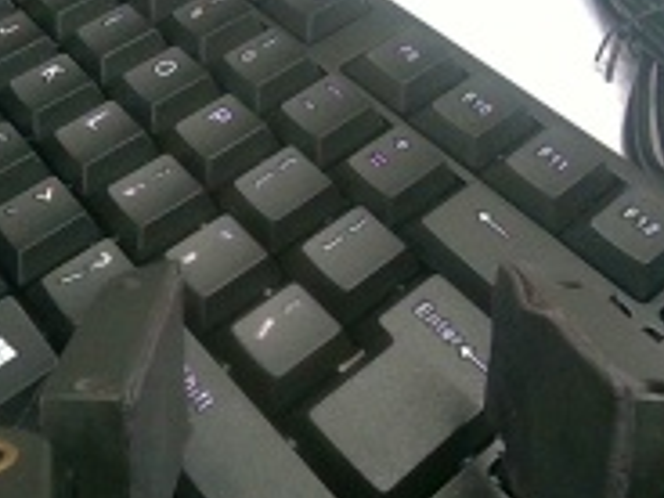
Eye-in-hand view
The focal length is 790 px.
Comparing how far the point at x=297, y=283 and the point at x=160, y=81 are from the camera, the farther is the point at x=160, y=81.
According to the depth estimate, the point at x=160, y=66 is 161 mm from the camera.
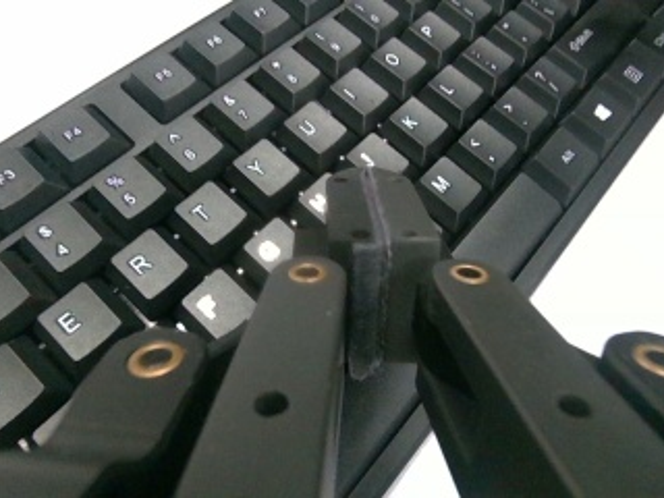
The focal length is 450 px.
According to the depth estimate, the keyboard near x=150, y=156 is 120 mm from the camera.
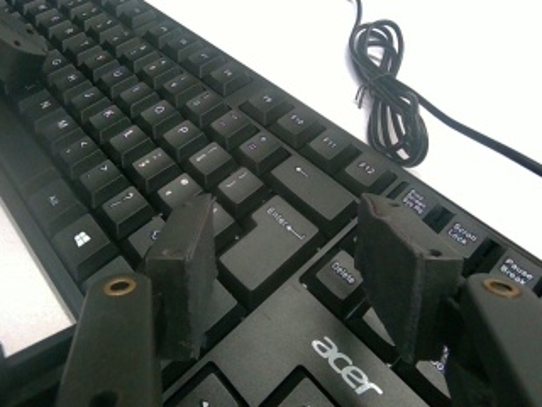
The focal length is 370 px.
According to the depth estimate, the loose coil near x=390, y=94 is 187 mm from the camera.
